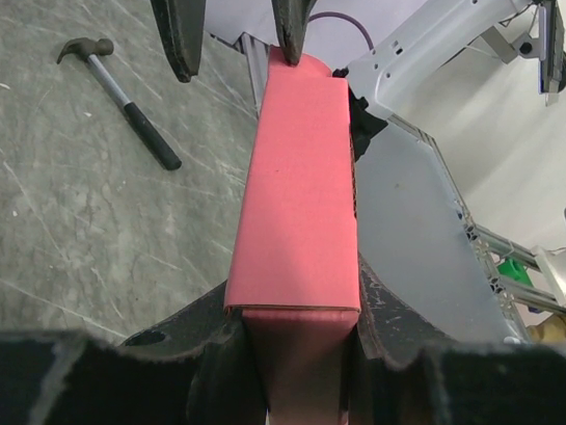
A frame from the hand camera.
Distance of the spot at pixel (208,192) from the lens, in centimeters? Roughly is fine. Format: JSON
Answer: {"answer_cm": 49}
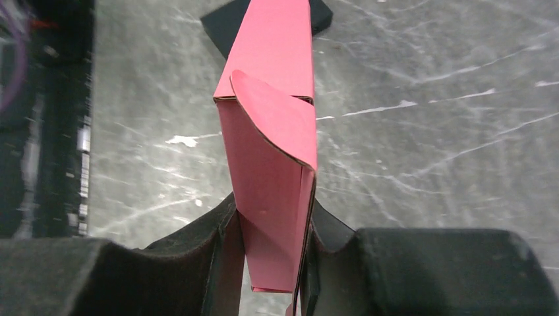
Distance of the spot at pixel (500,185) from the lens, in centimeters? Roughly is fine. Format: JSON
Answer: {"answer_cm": 35}
